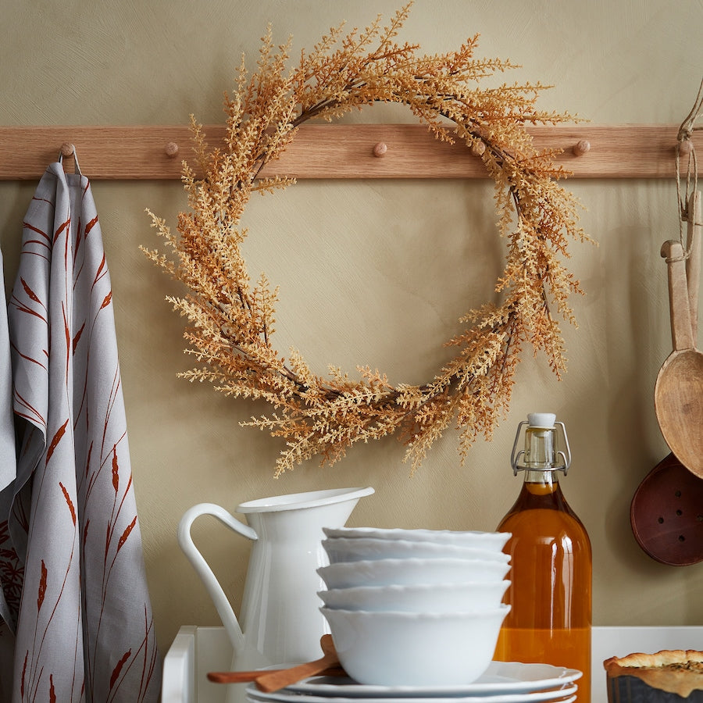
depth reading for the white plate at <478, 687> (m) = 0.88
lens-to-dried wheat wreath at <249, 310> distance (m) = 1.22
the white ceramic pitcher at <275, 573>/the wooden spoon at <259, 672> closer to camera = wooden spoon
distance camera to the scalloped white bowl at <417, 597> (m) = 0.89
